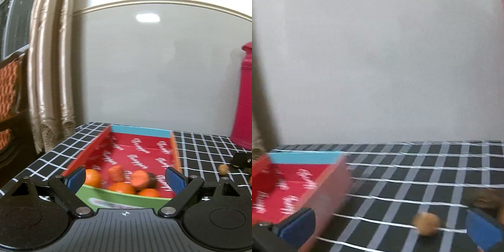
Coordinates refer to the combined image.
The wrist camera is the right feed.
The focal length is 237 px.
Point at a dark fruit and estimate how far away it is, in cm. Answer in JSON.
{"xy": [482, 198], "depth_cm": 25.7}
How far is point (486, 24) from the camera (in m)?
0.378
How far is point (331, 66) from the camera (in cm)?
52.7
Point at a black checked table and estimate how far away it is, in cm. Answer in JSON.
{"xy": [428, 173], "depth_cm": 37.5}
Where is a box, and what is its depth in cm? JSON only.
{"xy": [279, 189], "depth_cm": 38.9}
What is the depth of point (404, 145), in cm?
49.0
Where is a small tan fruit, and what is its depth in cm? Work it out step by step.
Position in the image: (426, 223)
Endpoints: (417, 230), (437, 215)
Apparent span = sqrt((437 - 417)**2 + (230 - 215)**2) = 25 px
Real span ~ 2.8 cm
Depth = focal length * real span / apparent span = 237 * 2.8 / 25 = 26.5 cm
